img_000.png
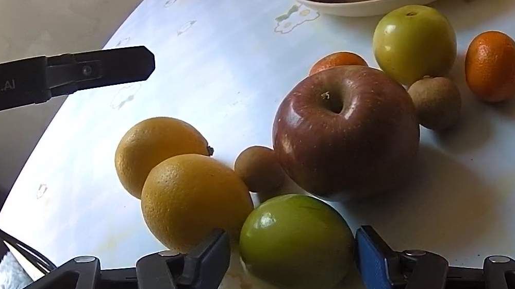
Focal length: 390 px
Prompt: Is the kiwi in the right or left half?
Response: right

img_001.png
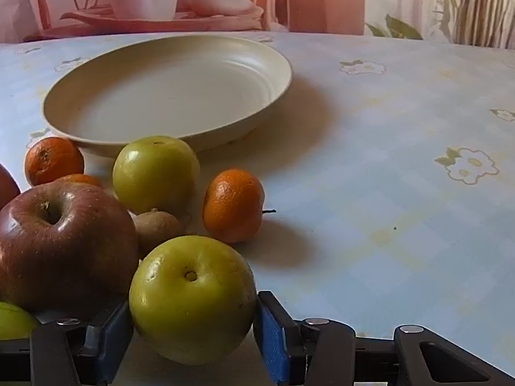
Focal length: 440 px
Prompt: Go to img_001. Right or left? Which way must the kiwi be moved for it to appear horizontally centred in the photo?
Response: right

